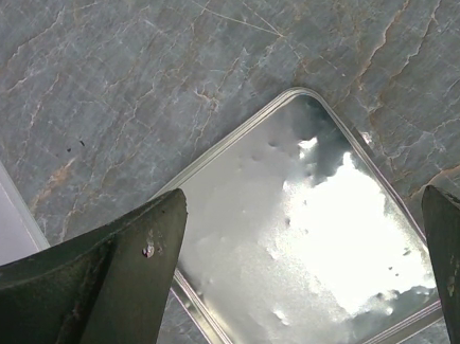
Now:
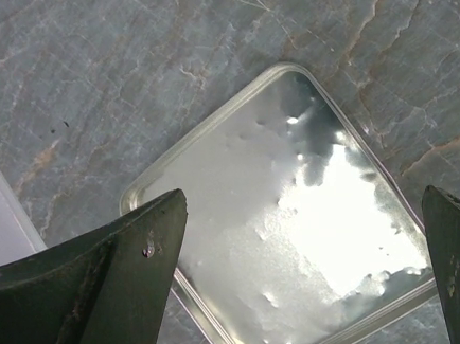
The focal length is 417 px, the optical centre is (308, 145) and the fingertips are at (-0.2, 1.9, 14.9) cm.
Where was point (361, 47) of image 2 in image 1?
[372, 72]
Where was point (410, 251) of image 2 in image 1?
[419, 271]
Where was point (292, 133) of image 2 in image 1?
[303, 156]
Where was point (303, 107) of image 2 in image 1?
[315, 130]
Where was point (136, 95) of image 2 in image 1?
[151, 116]
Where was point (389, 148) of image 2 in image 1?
[398, 171]
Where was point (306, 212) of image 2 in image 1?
[317, 232]
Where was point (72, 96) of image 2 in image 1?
[88, 117]
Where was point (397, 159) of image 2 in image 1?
[406, 182]
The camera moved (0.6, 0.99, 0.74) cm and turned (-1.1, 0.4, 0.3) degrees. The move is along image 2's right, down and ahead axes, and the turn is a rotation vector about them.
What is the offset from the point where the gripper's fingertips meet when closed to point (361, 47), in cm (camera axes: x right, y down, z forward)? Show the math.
Match in image 1: (372, 72)
Lens distortion: small, but the point shifts too little to triangulate reliably
Depth ≈ 26.7 cm
Right of the camera = (x − centre x) × depth / focal length = (361 − 308) × 26.7 / 417 = 3.4 cm
Down from the camera = (y − centre y) × depth / focal length = (47 − 145) × 26.7 / 417 = -6.3 cm
From the fingertips = (right, down, depth) − fingertips = (3.4, -6.3, 26.7) − (-0.2, 1.9, 14.9) = (3.6, -8.2, 11.8) cm
If I closed now, would that point be between the fingertips? no
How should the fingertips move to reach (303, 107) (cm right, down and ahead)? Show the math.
Match in image 1: (315, 130)
Lens distortion: small
Corrected for the turn = (315, 130) rotated by (1.1, -0.4, -0.3) degrees = (312, 122)
Parallax in y = 122 − 107 = 15 px
Pixels from centre = 122 − 145 = -23 px
Depth = (focal length × move down − pixels from centre × move ahead) / parallax = (417 × 0.99 − (-23) × 0.74) / 15 = (412.83 − (-17.02)) / 15 = 429.85 / 15 = 28.7 cm
Right of the camera = (x − centre x) × depth / focal length = (303 − 308) × 28.7 / 417 = -0.3 cm
Down from the camera = (y − centre y) × depth / focal length = (107 − 145) × 28.7 / 417 = -2.6 cm
From the fingertips = (right, down, depth) − fingertips = (-0.3, -2.6, 28.7) − (-0.2, 1.9, 14.9) = (-0.1, -4.5, 13.8) cm
If I closed now, would that point be between the fingertips? no
